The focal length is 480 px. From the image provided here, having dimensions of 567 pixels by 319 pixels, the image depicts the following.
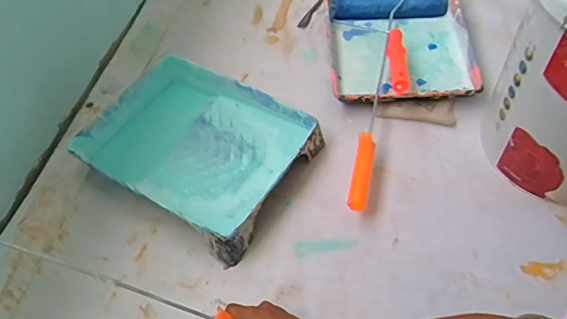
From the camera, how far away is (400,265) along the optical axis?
70.6 centimetres

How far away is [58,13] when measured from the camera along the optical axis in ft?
2.723

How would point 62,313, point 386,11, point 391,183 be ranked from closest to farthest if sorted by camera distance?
1. point 62,313
2. point 391,183
3. point 386,11

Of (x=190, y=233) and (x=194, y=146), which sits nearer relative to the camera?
(x=190, y=233)

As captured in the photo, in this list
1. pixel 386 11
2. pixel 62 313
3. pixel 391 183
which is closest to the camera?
pixel 62 313

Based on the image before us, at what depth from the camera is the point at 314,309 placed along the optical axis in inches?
26.73

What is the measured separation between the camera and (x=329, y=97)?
0.887 meters

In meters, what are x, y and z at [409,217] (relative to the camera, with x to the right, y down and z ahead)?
(0.197, 0.091, 0.747)

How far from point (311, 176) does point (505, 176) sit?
315 mm

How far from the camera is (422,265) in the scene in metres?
0.707

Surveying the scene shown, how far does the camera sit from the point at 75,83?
0.908m

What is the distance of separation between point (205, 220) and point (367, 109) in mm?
352

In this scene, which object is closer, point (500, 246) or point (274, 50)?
point (500, 246)

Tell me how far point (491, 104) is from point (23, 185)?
809 millimetres

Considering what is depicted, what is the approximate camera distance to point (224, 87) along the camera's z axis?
87.0cm

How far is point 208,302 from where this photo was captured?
690mm

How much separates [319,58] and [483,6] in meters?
0.378

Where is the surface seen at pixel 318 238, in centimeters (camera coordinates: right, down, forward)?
(5.4, 12.3, 74.1)

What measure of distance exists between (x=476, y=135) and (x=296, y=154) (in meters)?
0.328

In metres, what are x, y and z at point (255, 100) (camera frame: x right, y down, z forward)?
(-0.049, -0.105, 0.842)

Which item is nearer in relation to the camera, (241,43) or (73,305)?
(73,305)

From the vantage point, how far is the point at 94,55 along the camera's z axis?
3.112ft

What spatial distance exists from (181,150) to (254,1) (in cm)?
42.3
